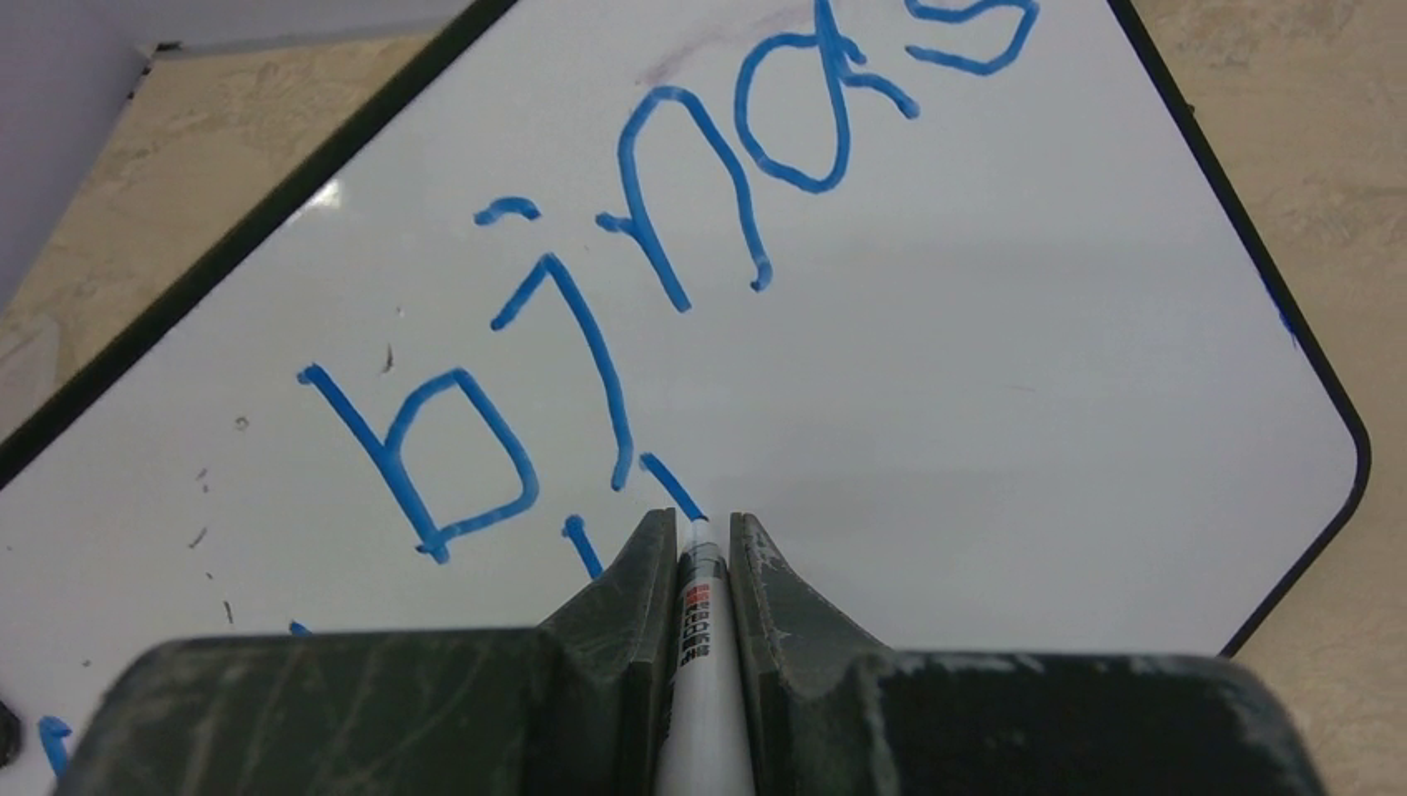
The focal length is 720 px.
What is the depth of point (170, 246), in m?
0.541
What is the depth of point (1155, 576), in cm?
22.3
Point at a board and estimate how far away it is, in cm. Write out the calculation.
Position in the image: (808, 264)
Edge pixels: (79, 377), (1290, 297)
Size in pixels = √((1290 − 79)² + (377 − 297)²) = 1214 px
True size ≈ 32.1 cm
Depth = focal length × true size / size in pixels = 720 × 32.1 / 1214 = 19.0 cm
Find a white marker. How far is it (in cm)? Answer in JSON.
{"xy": [705, 742], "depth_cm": 7.8}
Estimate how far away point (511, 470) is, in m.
0.167
